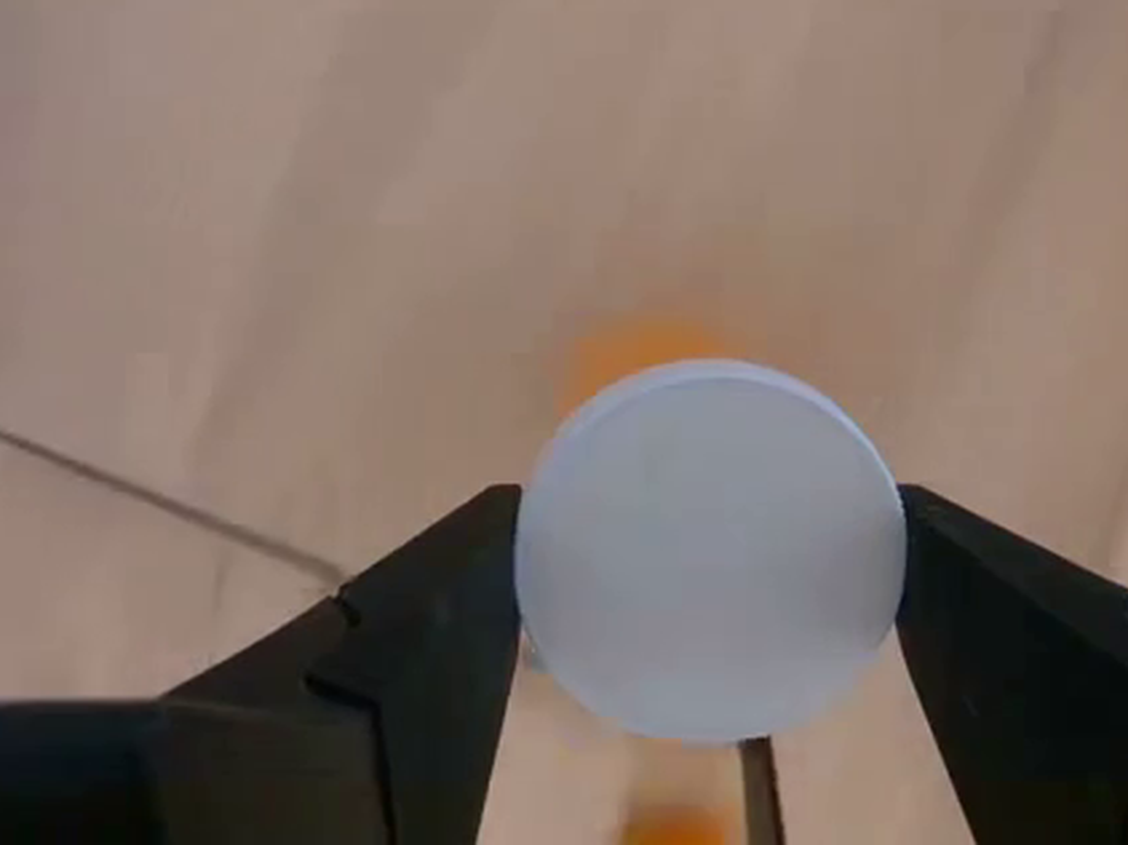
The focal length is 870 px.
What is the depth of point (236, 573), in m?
0.22
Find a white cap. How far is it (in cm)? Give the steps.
Position in the image: (712, 520)
Edge pixels: (711, 362), (711, 742)
Span in pixels = 742 - 362 = 380 px
Actual span ≈ 4.3 cm
Distance = focal length × actual span / span in pixels = 870 × 4.3 / 380 = 9.8 cm
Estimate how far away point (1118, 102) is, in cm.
19.6
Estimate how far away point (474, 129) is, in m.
0.20
